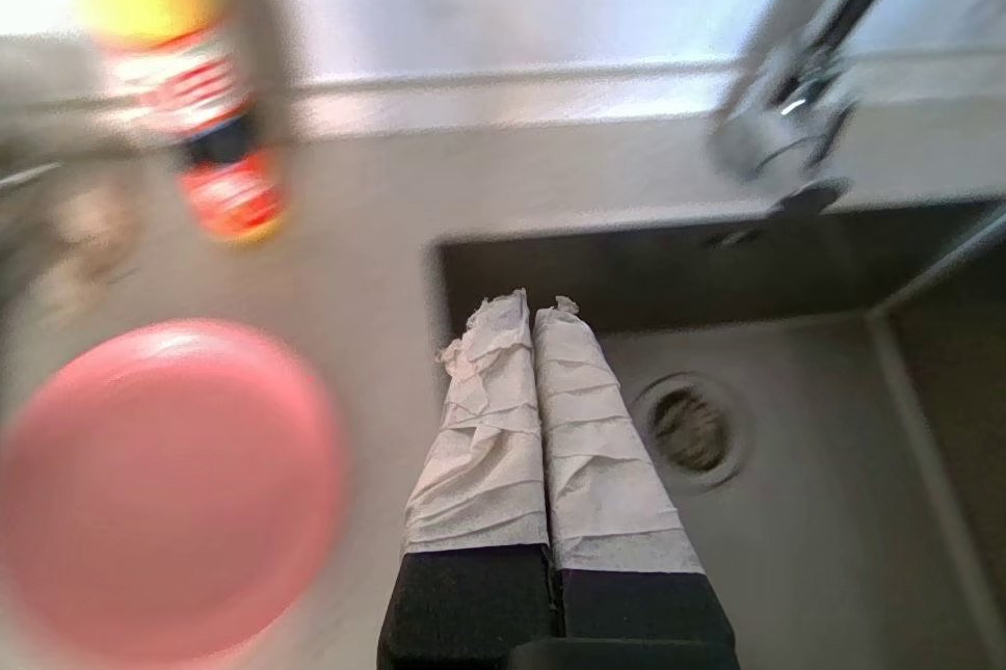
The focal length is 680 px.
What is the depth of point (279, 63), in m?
0.453
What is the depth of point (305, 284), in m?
0.468
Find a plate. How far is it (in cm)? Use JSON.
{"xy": [156, 488], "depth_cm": 41.0}
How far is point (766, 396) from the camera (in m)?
0.698
